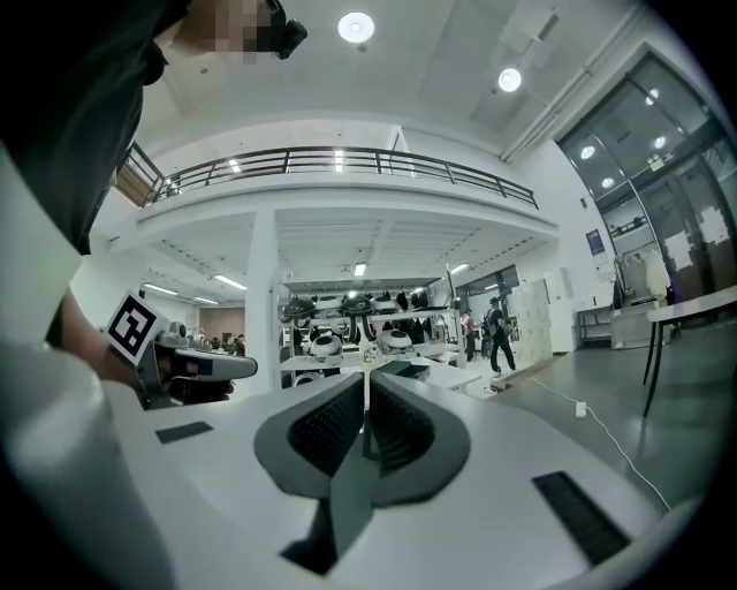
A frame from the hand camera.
[request] How far does the point at x=455, y=210 lie from the point of view of this shot?
[reply] ~2.04 m
[request] How far does the point at x=354, y=134 lie from the point of view of this shot?
[reply] ~3.60 m
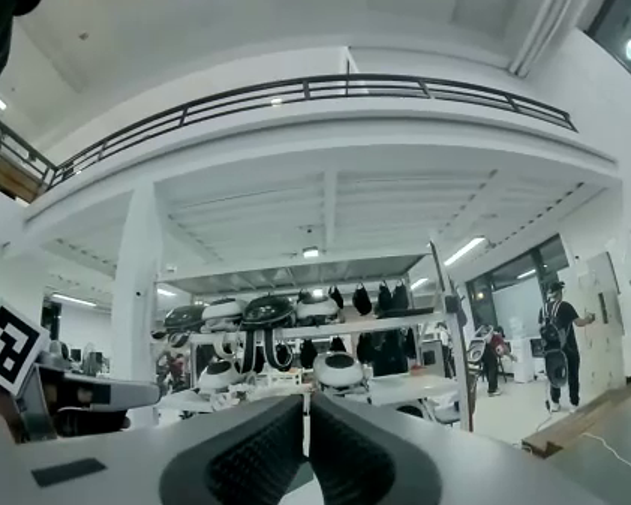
[request] How far does the point at x=183, y=248 lie from the point of view of this shot?
[reply] ~2.87 m
[request] How far does the point at x=275, y=325 lie from the point of view of this shot?
[reply] ~1.19 m
